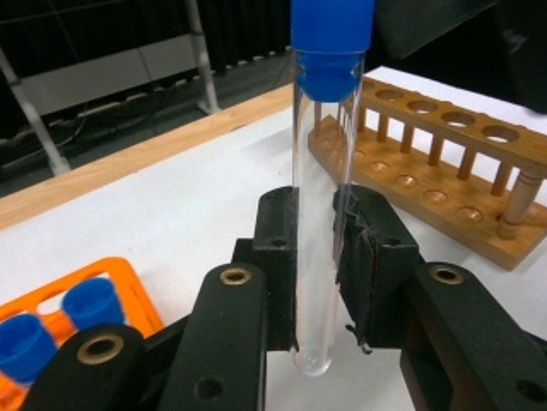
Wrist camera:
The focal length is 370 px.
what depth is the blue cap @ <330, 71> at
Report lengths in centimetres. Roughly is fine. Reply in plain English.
From the viewpoint of this photo, the blue cap @ <330, 71> is 6 cm away.

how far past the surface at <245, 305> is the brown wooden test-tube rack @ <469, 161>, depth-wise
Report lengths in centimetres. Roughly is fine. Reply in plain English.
The camera's distance to the brown wooden test-tube rack @ <469, 161> is greater than its distance to the surface at <245, 305> by 24 cm.

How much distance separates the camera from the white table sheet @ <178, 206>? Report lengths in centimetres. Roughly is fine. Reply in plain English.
The white table sheet @ <178, 206> has a depth from the camera of 35 cm.

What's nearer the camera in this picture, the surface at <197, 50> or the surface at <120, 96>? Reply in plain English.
Between the surface at <120, 96> and the surface at <197, 50>, the nearer to the camera turns out to be the surface at <197, 50>.

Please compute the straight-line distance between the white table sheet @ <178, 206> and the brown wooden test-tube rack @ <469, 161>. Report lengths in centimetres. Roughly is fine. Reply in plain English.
The vector from the white table sheet @ <178, 206> to the brown wooden test-tube rack @ <469, 161> has a length of 26 cm.

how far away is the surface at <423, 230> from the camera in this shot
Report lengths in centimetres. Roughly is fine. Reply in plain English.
The surface at <423, 230> has a depth from the camera of 29 cm.

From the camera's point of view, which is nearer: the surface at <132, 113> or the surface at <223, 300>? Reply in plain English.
Out of the surface at <132, 113> and the surface at <223, 300>, closest to the camera is the surface at <223, 300>.

